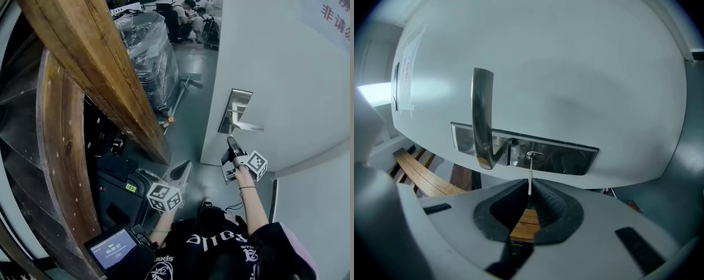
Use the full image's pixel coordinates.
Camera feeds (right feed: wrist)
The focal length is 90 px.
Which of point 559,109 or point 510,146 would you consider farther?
point 510,146

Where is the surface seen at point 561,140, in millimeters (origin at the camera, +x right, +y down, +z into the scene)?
(61, 1, 160)

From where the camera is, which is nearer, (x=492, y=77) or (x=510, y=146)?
(x=492, y=77)

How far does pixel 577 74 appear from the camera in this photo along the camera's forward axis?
0.365ft

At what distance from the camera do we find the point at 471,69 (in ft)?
0.390

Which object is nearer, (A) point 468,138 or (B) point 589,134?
(B) point 589,134

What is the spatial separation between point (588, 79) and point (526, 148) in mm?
166

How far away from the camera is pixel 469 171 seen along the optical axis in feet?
2.297

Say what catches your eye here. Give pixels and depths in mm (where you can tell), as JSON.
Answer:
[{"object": "round keyhole cylinder", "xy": [532, 156], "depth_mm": 172}, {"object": "steel lever handle", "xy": [482, 115], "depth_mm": 85}, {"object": "thin silver metal key", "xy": [530, 177]}, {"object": "white door", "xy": [575, 77], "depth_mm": 114}, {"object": "brushed steel lock plate", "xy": [566, 157], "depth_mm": 168}]

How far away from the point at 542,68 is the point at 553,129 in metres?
0.105

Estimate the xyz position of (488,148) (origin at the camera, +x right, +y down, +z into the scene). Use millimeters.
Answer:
(-52, 11, 106)

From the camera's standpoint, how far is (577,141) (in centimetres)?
15.8

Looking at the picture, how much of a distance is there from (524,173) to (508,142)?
0.288 feet

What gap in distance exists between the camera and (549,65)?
0.365ft

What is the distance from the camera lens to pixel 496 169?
0.203 m

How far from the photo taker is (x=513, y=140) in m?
0.160

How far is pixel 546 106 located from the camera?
138 mm

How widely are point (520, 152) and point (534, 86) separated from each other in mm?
121
